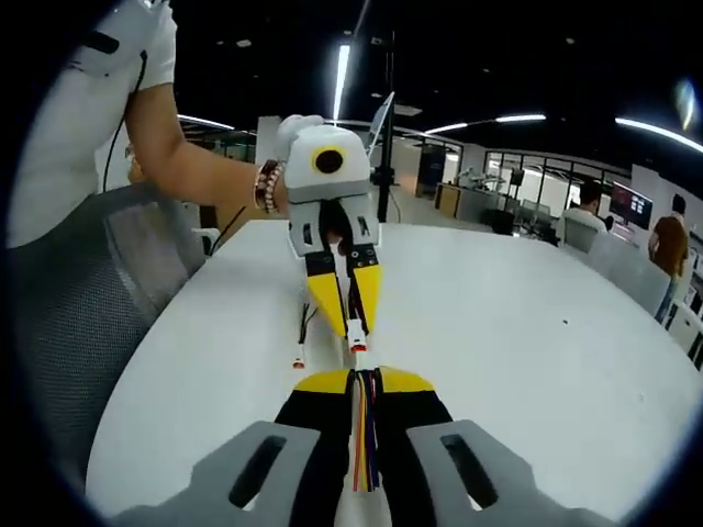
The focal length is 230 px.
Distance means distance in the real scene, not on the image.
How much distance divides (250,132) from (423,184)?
464.9 centimetres

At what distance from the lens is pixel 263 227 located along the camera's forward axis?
0.552 m

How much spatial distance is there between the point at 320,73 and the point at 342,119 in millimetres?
2203

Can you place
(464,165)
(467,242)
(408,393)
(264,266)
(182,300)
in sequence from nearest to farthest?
(408,393) → (182,300) → (264,266) → (467,242) → (464,165)

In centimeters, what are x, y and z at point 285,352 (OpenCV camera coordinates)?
(-7.0, 8.0, 20.2)

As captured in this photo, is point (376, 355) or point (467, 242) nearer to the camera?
point (376, 355)

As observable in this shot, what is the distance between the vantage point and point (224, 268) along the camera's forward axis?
1.110ft

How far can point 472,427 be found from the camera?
5.1 cm

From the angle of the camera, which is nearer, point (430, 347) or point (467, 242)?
point (430, 347)

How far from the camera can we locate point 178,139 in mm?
238

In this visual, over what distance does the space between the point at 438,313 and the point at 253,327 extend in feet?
0.735

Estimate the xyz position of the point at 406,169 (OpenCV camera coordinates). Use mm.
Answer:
(1201, -2469, 5330)

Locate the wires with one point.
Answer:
[366, 439]

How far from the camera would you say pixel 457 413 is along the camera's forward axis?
5.93 inches

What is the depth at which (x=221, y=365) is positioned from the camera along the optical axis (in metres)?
0.172

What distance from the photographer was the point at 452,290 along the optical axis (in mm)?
341

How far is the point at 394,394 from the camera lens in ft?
0.276

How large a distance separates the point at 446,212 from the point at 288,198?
4.937 metres
